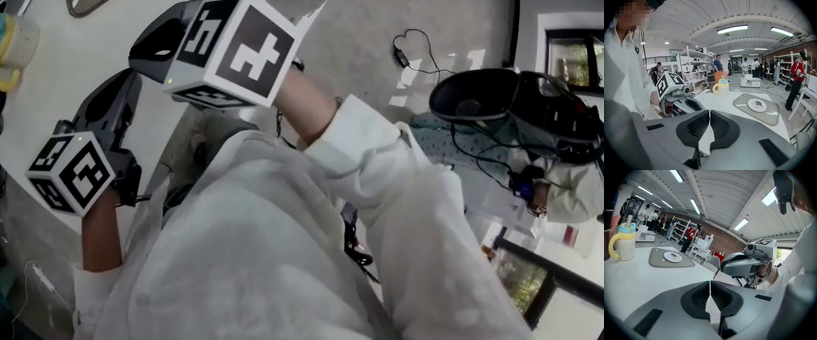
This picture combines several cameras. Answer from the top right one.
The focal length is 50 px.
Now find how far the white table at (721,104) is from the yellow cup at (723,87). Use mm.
161 millimeters

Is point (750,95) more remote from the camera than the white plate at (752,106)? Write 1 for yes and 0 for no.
1

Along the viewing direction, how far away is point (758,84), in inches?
69.2 inches

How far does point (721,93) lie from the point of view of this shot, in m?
0.516 meters

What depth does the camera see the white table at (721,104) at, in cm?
41.4 centimeters

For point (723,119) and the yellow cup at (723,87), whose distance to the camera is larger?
The yellow cup at (723,87)

